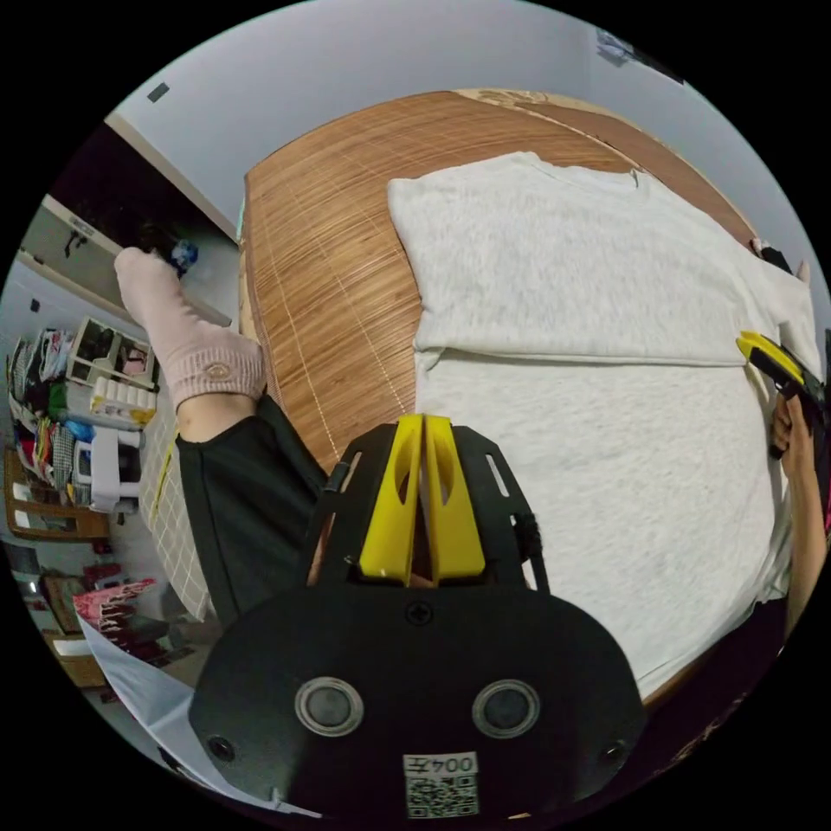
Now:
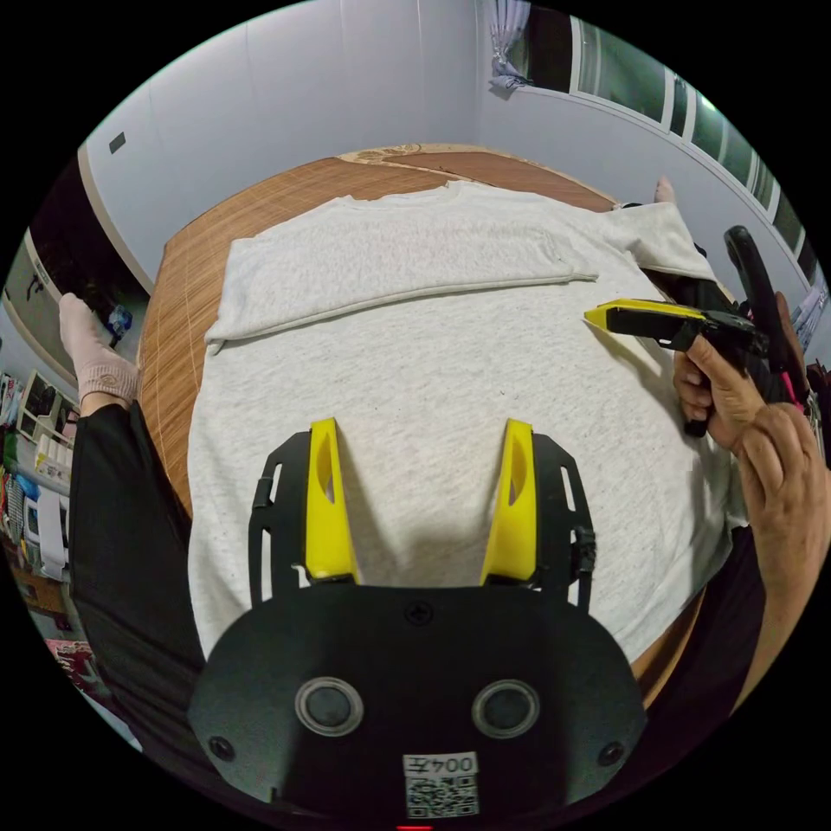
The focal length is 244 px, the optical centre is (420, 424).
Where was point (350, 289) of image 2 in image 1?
[612, 329]
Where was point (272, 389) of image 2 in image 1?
[544, 452]
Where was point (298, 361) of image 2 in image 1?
[571, 421]
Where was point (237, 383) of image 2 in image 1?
[492, 432]
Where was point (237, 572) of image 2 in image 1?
hidden
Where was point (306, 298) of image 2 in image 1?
[567, 325]
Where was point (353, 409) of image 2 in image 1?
[622, 492]
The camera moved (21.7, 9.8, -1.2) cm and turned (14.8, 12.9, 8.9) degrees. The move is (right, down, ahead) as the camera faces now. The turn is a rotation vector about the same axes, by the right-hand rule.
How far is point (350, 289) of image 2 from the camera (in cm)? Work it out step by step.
Match in image 1: (612, 329)
Lens distortion: too large to triangulate
Depth ~ 26.3 cm
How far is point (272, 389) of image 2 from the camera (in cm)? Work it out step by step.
Match in image 1: (544, 452)
Lens distortion: too large to triangulate
Depth ~ 21.7 cm
